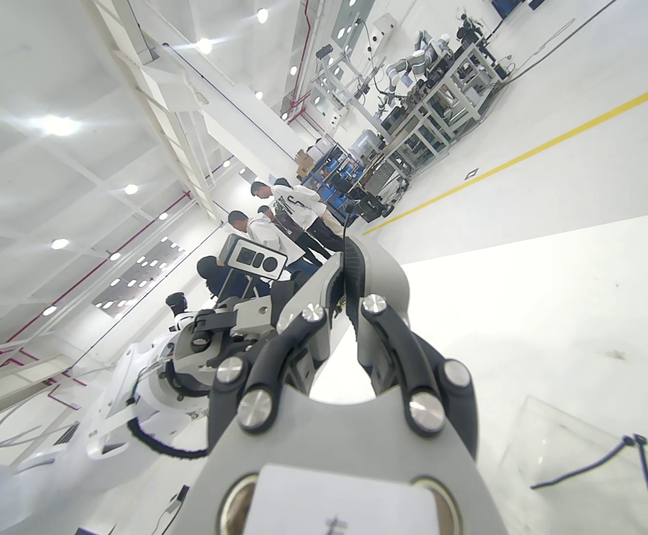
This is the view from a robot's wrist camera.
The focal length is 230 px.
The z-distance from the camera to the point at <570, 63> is 2.26m.
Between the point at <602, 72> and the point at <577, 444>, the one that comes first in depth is the point at <577, 444>.
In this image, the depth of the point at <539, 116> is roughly 2.06m.
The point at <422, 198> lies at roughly 3.09m from the camera.
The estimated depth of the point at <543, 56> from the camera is 2.95m.
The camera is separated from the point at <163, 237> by 5.94m.
